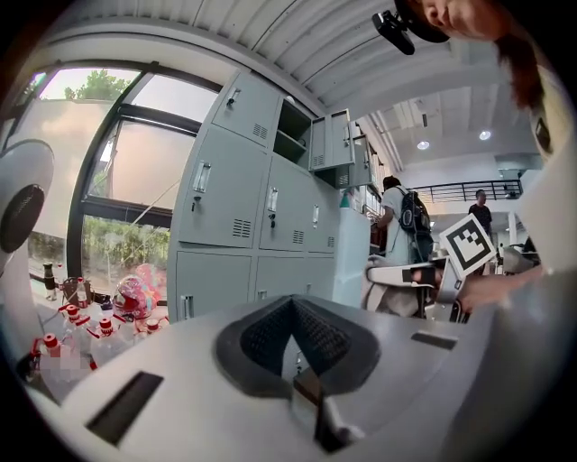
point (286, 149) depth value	31.1 inches.
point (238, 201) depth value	18.9 inches.
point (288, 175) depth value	25.1 inches.
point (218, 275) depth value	16.9 inches.
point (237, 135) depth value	18.4 inches.
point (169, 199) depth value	34.2 inches.
